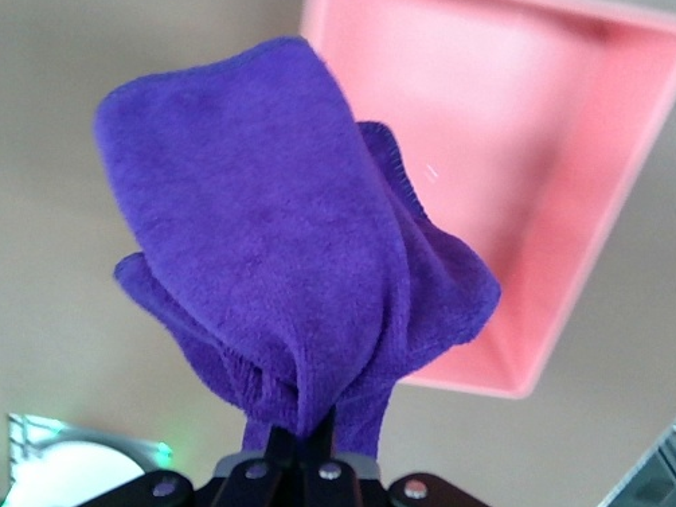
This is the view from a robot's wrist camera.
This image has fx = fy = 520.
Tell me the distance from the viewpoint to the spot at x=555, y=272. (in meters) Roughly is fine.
0.45 m
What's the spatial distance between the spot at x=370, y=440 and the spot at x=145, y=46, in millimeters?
384 mm
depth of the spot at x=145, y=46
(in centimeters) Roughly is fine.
42 cm
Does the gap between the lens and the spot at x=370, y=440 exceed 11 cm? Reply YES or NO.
YES
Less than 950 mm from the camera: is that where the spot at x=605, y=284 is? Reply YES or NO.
YES
